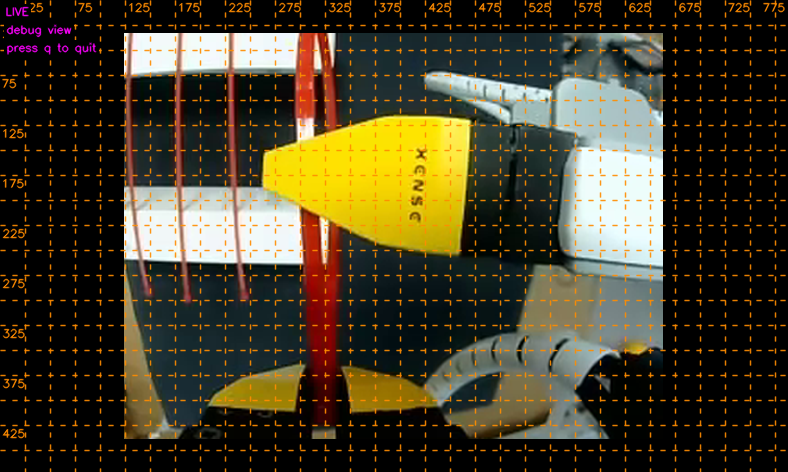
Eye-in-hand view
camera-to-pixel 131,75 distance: 12.0 in.
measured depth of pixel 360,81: 19.0 in.
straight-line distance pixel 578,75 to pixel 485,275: 37.0 in.
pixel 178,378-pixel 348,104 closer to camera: Pixel 348,104.
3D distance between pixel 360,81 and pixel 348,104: 1.4 in.
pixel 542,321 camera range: 74.4 in.
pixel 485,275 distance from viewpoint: 25.7 in.
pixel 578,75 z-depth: 45.5 in.
